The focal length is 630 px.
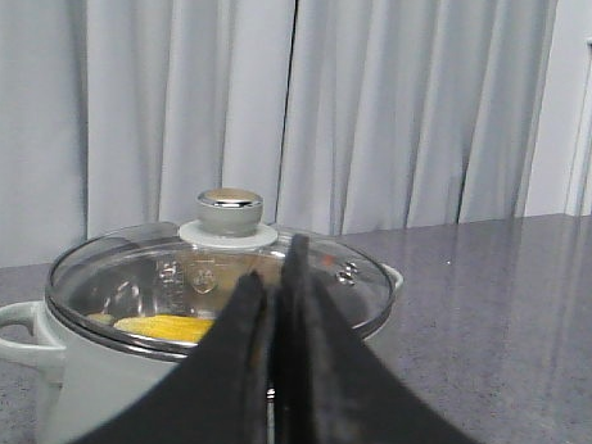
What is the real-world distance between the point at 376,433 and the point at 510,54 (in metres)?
1.155

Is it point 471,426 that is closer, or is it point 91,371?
point 91,371

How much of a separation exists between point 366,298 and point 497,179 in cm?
82.5

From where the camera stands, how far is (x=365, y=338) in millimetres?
402

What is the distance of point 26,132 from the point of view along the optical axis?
76.1 cm

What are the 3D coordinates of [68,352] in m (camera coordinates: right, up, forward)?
(-0.131, -0.074, 0.368)

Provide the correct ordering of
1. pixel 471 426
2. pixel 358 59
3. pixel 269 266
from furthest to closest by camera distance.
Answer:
1. pixel 358 59
2. pixel 471 426
3. pixel 269 266

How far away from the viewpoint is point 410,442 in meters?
0.068

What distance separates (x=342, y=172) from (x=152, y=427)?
975 mm

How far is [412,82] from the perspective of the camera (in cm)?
103.9

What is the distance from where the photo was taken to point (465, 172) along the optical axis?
1161 mm

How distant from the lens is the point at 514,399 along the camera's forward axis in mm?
592

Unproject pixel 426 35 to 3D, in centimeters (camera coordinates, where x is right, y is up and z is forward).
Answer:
(21.4, 30.5, 101.5)

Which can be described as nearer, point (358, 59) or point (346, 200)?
point (358, 59)

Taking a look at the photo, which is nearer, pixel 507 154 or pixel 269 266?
pixel 269 266

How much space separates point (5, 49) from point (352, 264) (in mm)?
498

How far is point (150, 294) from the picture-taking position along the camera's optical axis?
1.735 ft

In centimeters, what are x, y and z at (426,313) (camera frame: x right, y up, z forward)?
(15.5, -10.8, 76.1)

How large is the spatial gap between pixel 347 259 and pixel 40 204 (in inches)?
18.40

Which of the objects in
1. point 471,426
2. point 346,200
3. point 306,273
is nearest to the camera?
point 306,273

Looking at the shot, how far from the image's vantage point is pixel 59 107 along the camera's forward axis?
774 millimetres

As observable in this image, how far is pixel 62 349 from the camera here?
370 mm

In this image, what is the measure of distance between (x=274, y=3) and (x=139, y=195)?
32.8 cm
